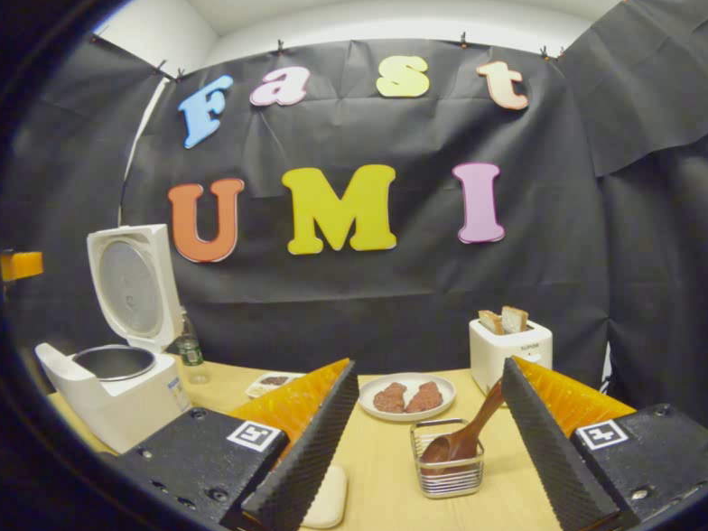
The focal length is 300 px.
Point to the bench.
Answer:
[386, 470]

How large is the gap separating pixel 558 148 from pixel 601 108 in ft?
0.898

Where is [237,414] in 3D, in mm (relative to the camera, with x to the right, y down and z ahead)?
(-49, 64, 93)

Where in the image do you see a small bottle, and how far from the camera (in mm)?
(190, 353), 622 mm

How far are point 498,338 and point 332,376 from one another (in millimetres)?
425

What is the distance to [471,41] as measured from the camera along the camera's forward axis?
84.5cm

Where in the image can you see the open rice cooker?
(115, 380)

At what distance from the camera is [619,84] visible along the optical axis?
0.463m

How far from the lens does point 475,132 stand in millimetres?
866

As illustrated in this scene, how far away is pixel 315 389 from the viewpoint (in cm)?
12.2

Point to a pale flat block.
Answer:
(325,498)

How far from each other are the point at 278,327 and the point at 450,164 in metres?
0.849

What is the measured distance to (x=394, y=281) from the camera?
935 millimetres

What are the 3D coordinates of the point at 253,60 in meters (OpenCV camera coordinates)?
(-0.527, -0.974, 0.915)

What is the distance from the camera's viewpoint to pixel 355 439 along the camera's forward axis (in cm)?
41.8

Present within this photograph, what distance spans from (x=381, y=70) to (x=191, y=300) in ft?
3.865

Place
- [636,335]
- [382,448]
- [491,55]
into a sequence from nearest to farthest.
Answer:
[382,448], [636,335], [491,55]

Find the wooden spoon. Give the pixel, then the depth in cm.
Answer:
(467, 435), 25.4 cm

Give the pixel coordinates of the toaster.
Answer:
(511, 351)

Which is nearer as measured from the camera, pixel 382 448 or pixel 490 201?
pixel 382 448

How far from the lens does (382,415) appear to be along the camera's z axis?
477 mm

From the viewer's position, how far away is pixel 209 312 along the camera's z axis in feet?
3.092

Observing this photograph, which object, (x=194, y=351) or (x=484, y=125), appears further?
(x=484, y=125)
